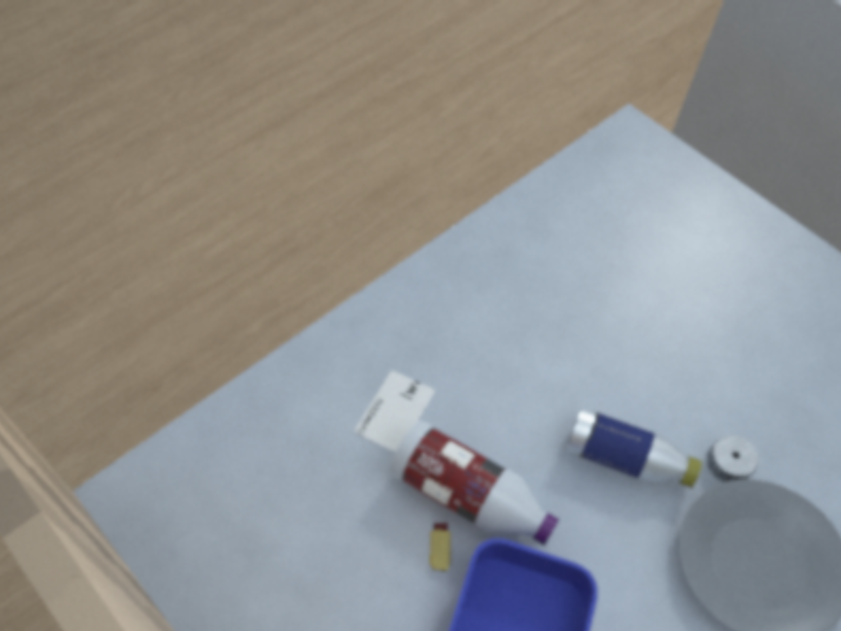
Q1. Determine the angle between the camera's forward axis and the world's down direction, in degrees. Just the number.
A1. 34

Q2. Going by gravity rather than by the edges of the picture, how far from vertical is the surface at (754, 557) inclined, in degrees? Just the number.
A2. 90

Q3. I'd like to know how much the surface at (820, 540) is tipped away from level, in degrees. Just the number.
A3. 27

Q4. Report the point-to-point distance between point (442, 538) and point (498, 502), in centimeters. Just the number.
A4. 7

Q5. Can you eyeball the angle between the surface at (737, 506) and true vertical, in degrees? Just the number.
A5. 64

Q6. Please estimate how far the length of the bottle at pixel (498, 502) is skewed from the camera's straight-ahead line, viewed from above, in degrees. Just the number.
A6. 61

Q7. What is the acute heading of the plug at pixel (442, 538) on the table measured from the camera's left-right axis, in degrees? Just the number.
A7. 88

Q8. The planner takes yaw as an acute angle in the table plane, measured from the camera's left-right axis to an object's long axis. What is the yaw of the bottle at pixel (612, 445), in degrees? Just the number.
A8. 22

